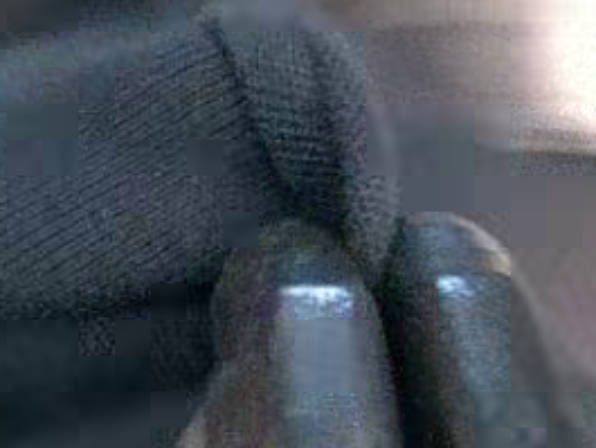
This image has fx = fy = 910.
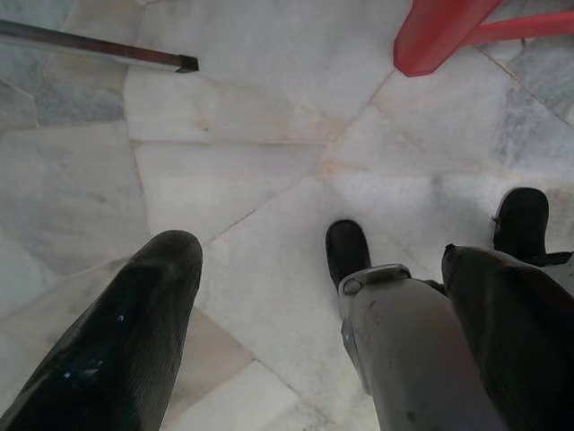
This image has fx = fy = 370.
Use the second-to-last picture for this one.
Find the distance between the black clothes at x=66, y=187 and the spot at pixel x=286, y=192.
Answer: 0.025 meters
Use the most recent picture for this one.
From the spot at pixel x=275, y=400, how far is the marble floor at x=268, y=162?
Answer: 0.429 meters
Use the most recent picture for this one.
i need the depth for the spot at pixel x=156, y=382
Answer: 0.071 meters
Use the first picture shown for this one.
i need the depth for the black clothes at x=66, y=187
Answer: 0.101 meters
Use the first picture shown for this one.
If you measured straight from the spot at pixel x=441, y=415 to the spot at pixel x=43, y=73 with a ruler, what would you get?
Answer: 0.066 meters
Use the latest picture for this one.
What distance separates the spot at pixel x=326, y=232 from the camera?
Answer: 0.623 meters
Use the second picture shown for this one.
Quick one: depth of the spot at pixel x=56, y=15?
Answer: 0.627 meters
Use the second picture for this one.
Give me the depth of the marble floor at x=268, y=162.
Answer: 0.622 meters
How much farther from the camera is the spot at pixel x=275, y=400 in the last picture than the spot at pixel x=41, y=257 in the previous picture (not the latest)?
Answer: 0.552 meters
